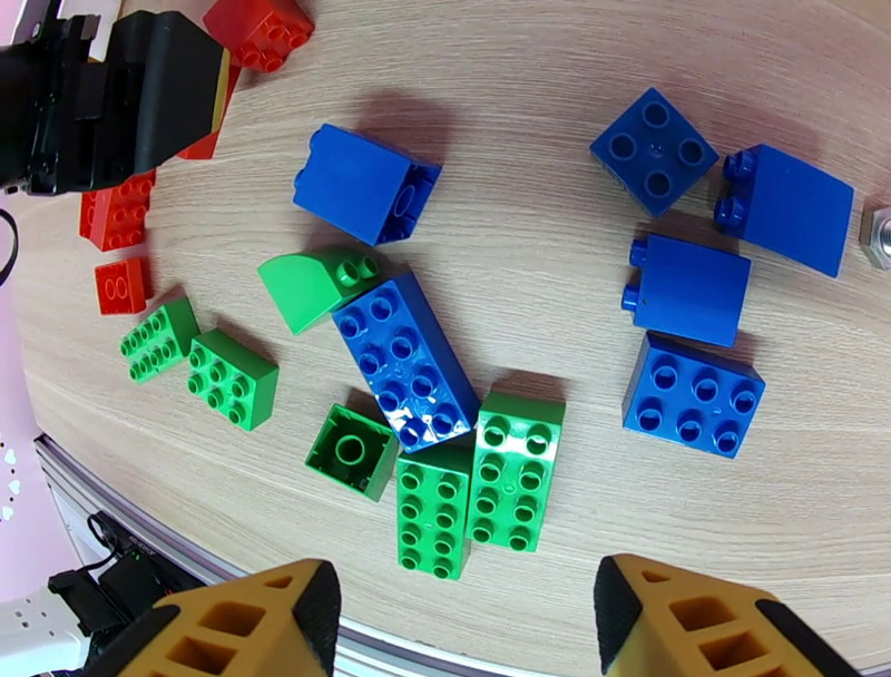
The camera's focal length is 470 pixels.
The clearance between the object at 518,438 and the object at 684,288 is 1.7 inches.
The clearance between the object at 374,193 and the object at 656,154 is 2.2 inches.
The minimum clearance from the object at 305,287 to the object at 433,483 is 2.5 inches.
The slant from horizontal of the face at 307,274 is 1°.
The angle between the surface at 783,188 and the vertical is 89°.
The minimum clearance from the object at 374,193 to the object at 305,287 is 0.5 inches.
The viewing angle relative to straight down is 25°.
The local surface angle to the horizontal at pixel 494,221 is 0°.
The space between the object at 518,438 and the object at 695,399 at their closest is 0.9 inches.
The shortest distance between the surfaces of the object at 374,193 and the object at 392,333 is 0.5 inches.
